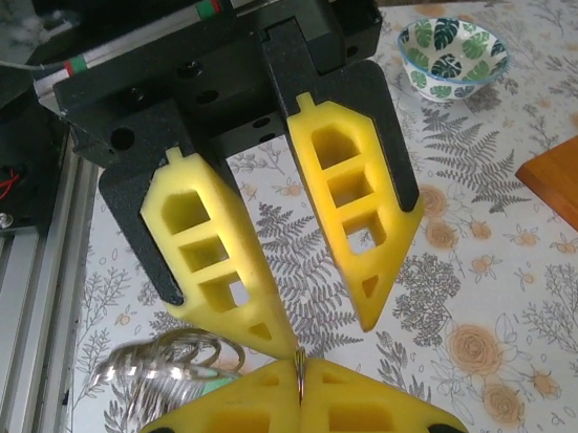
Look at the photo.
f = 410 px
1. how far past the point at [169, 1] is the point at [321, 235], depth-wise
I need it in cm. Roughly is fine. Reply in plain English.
Along the optical axis, the point at [321, 235] lies beyond the point at [169, 1] by 27 centimeters.
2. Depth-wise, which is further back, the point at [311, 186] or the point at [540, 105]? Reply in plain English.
Of the pair the point at [311, 186] and the point at [540, 105], the one farther out is the point at [540, 105].
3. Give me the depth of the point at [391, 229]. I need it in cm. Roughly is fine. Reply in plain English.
In this image, the depth of the point at [391, 229] is roughly 11 centimeters.
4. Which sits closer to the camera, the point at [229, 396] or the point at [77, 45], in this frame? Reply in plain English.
Checking the point at [229, 396] against the point at [77, 45], the one with less depth is the point at [229, 396].
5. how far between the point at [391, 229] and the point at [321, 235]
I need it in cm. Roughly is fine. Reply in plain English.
Straight-line distance, the point at [391, 229] to the point at [321, 235]: 27 centimeters.
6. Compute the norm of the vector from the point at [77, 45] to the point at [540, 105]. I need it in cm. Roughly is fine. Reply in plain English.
In the real scene, the point at [77, 45] and the point at [540, 105] are separated by 53 centimeters, point to point.
